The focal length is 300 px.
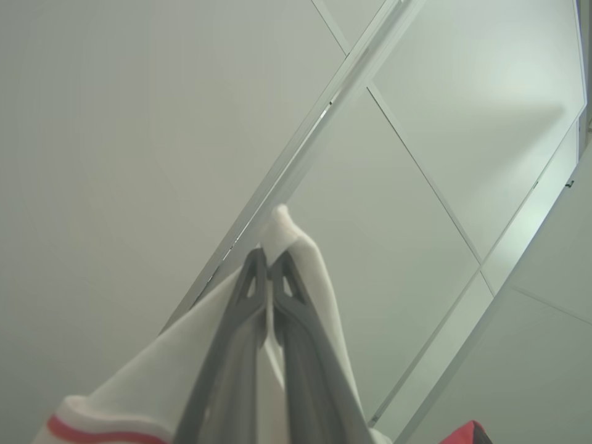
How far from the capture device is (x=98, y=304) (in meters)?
0.48

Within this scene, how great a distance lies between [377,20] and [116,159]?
0.49m

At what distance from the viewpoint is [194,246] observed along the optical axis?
0.56m

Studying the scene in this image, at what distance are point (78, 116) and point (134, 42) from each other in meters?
0.12

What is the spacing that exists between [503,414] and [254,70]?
3.699ft

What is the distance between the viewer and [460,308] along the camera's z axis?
3.403ft

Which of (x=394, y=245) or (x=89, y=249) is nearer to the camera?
(x=89, y=249)

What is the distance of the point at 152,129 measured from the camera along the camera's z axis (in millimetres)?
441

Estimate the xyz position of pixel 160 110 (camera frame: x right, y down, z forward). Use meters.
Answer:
(-0.198, -0.163, 0.439)

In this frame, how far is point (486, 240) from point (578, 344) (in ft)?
1.24

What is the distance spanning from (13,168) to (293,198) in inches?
16.81

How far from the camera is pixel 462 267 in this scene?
1.01 meters

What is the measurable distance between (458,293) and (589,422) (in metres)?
0.46

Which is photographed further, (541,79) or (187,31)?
(541,79)

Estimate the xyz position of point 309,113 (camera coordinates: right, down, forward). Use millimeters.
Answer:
(25, -198, 567)

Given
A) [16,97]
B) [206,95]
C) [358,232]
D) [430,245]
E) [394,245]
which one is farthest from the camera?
[430,245]

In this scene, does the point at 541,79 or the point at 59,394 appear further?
the point at 541,79

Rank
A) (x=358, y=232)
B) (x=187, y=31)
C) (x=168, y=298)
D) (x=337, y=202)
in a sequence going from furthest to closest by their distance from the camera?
(x=358, y=232) → (x=337, y=202) → (x=168, y=298) → (x=187, y=31)

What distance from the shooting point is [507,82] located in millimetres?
809

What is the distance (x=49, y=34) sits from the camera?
1.100 ft

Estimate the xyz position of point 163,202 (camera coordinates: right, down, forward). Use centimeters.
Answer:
(-21.8, -3.2, 49.0)

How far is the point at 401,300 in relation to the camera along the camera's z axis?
887mm

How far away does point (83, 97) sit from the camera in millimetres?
377
